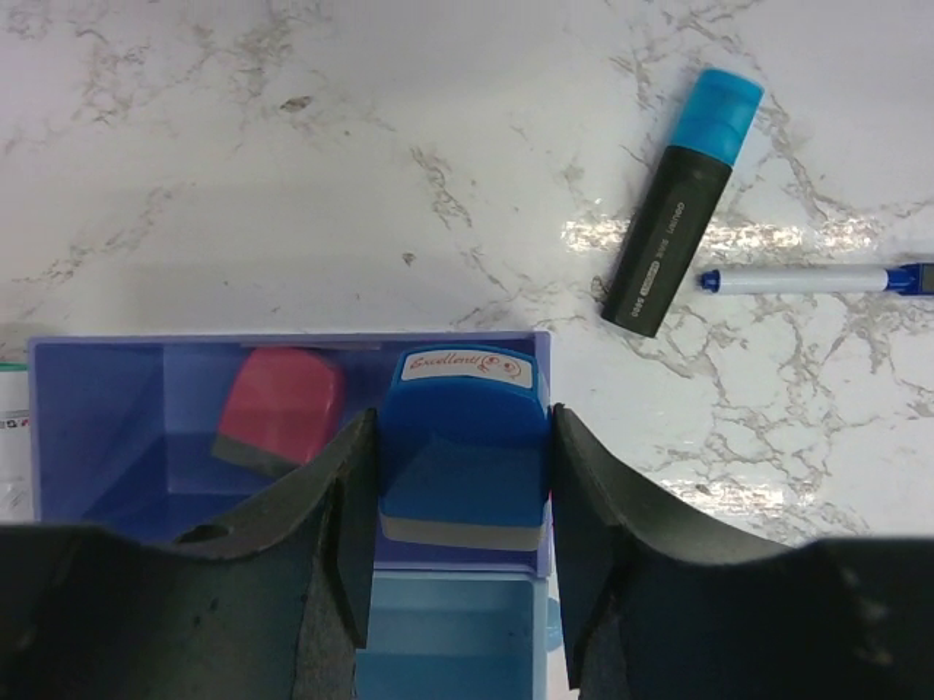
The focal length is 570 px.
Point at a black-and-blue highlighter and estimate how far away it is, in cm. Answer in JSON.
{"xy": [695, 166], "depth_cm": 21.9}
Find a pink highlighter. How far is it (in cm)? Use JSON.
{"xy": [283, 407], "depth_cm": 22.6}
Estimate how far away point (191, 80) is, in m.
0.24
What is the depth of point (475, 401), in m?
0.13
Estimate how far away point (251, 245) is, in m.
0.25
